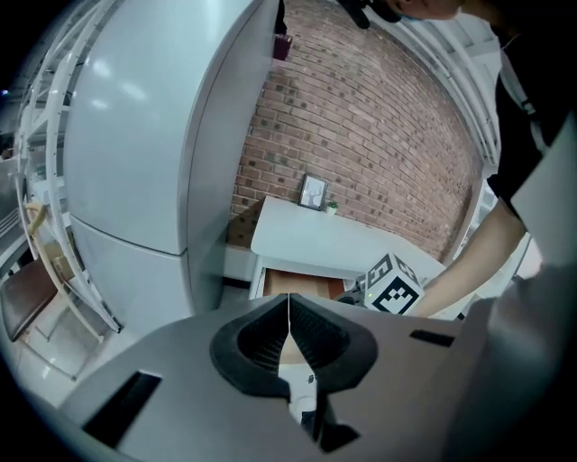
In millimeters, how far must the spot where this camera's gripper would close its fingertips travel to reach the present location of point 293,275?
430

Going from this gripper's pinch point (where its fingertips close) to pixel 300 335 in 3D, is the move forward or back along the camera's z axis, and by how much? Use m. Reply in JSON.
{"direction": "back", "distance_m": 0.027}

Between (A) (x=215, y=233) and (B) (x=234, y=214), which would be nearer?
(A) (x=215, y=233)

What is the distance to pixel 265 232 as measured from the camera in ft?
1.154

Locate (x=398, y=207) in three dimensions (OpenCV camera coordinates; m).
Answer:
(0.943, -0.186, 0.971)

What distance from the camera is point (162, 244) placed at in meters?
0.221

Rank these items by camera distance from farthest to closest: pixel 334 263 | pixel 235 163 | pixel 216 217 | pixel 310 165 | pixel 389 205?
pixel 389 205
pixel 310 165
pixel 235 163
pixel 216 217
pixel 334 263

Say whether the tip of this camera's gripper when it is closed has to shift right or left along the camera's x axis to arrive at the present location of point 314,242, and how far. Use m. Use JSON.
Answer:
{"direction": "right", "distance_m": 0.069}

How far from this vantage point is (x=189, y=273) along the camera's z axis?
0.991 ft

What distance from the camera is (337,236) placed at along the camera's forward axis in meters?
0.512

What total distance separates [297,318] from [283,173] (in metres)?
0.792

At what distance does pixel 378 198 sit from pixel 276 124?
33.86 inches

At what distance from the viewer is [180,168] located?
0.597 ft

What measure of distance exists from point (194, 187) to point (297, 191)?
2.120ft

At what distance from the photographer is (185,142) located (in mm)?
168

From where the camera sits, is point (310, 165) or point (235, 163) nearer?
point (235, 163)

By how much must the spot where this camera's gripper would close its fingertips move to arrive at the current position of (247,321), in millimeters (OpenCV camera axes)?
(-28, -7, -50)

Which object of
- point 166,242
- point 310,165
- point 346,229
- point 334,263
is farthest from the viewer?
point 310,165

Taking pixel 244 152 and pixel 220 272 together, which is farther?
pixel 220 272

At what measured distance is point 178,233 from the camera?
224 millimetres

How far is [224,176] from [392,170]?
1.113 metres

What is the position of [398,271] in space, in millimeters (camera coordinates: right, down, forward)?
(144, 54, 148)

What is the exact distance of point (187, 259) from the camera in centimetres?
28.3

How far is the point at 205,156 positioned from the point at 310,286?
539 millimetres

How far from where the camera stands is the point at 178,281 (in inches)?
10.38

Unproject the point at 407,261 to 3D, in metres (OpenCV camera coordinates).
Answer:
(0.570, 0.149, 0.520)

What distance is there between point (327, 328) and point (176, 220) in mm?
280
